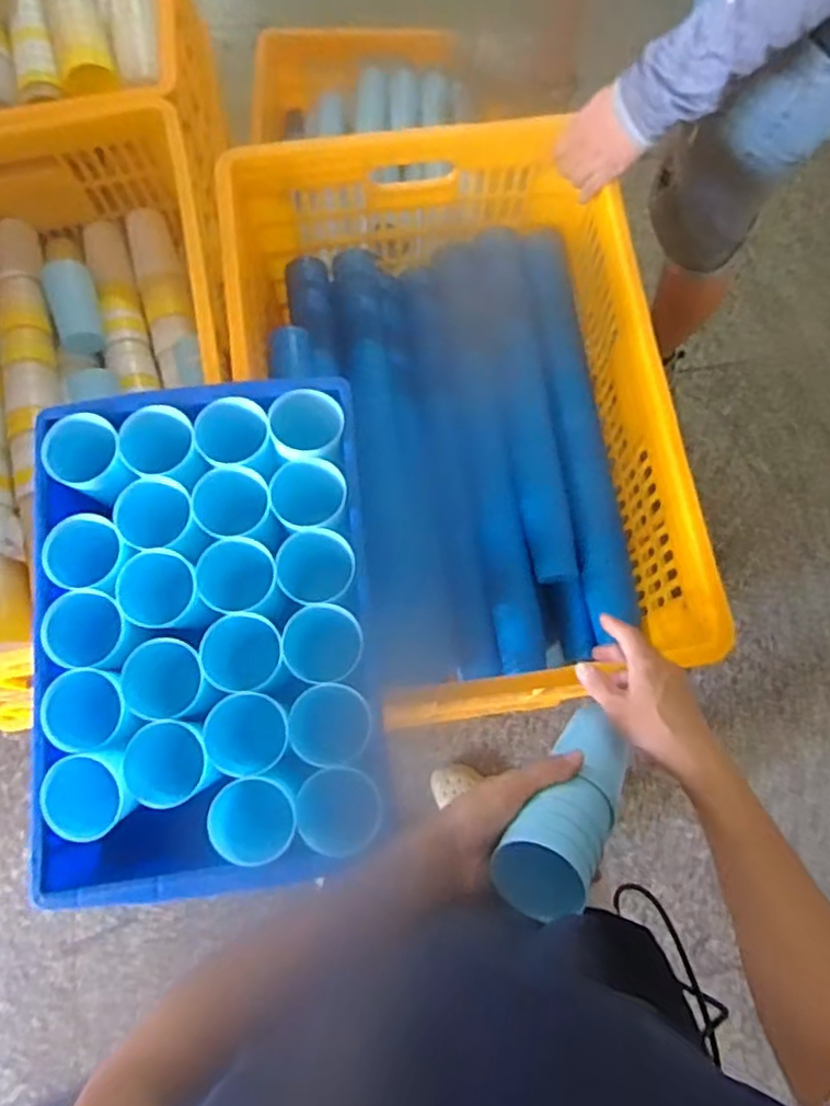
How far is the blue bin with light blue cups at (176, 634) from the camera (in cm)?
59.9
